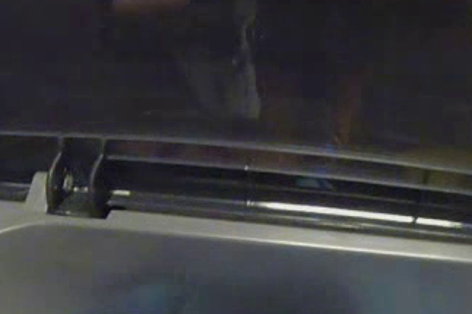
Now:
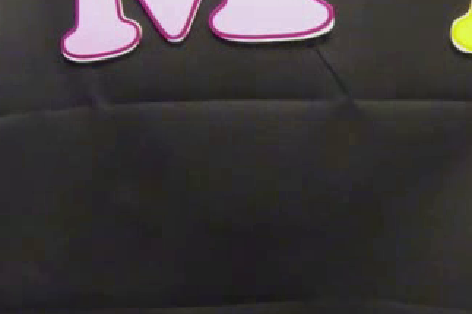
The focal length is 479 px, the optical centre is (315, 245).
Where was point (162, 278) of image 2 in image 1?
out of view
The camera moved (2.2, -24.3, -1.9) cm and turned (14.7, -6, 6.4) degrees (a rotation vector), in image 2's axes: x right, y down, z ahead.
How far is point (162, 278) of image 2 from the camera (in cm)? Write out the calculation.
In image 1: out of view, so can't triangulate
Depth ≈ 62.7 cm
